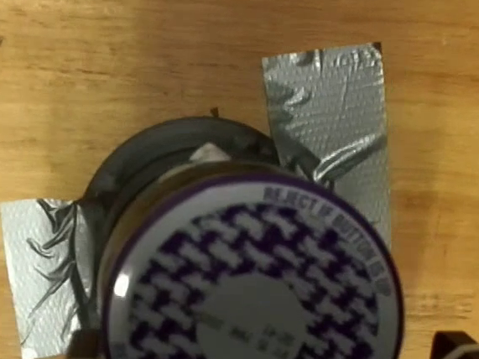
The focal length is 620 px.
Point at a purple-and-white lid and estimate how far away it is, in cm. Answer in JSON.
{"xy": [252, 309], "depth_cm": 13.0}
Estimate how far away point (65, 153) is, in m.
0.262
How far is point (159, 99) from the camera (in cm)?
25.7
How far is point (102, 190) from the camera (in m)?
0.262
